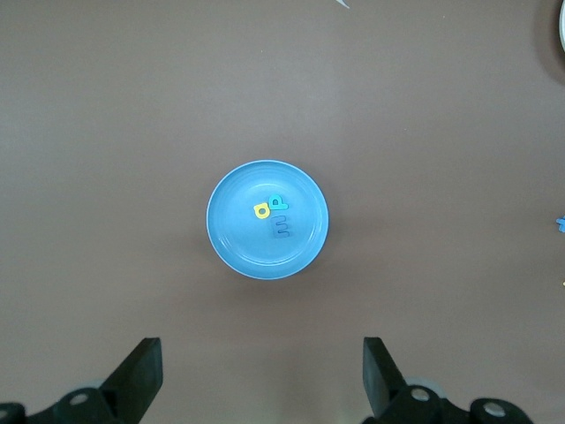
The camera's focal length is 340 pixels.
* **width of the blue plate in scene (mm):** 195
